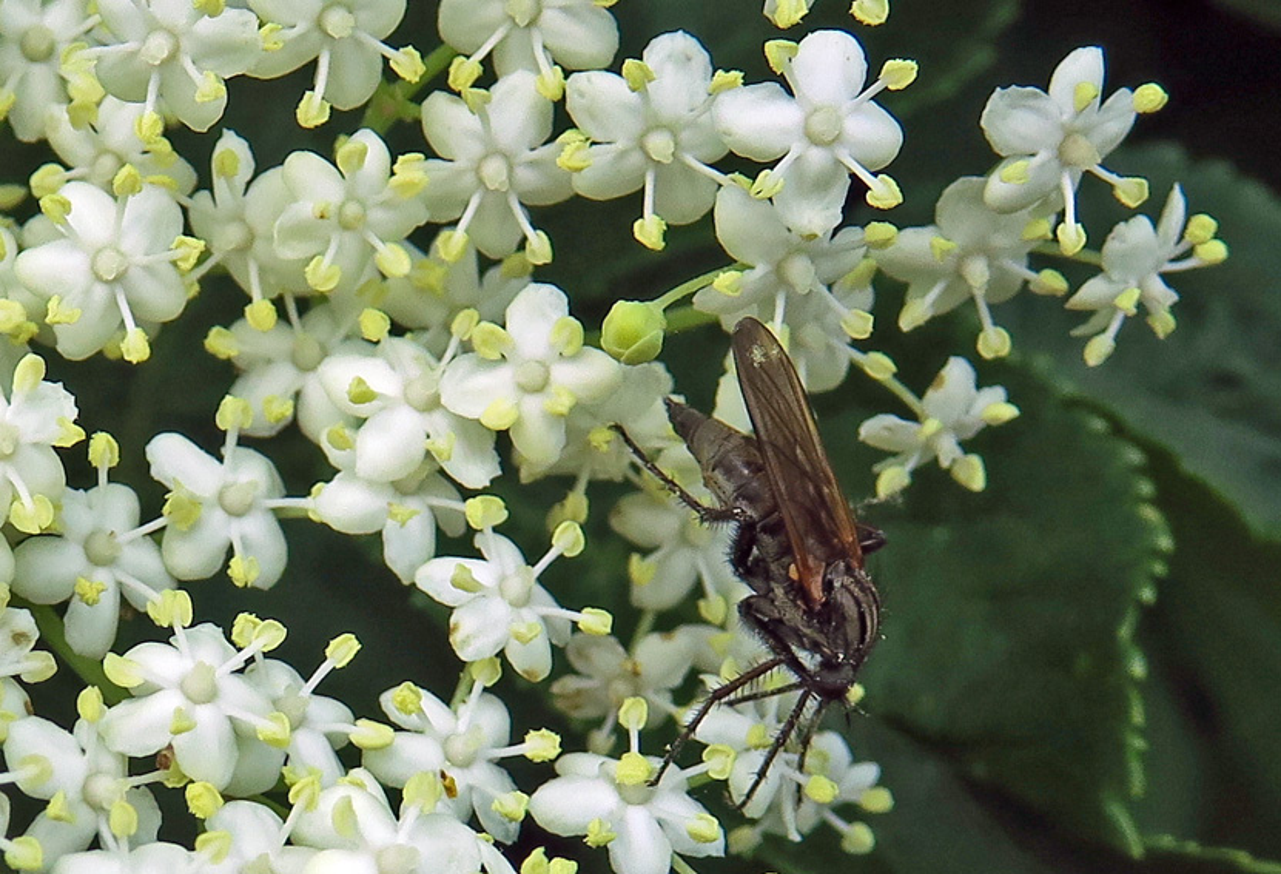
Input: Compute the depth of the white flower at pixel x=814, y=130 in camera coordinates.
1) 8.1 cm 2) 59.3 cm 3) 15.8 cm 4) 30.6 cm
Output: 1
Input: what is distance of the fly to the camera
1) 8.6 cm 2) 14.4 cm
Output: 1
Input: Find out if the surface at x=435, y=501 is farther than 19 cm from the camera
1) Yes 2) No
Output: 2
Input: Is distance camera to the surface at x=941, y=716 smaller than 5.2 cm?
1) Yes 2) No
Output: 2
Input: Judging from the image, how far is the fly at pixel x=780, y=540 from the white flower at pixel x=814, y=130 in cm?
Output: 1.3 cm
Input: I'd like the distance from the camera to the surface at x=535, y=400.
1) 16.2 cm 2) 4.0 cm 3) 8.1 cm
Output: 3
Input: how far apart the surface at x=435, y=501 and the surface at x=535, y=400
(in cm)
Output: 0.5 cm
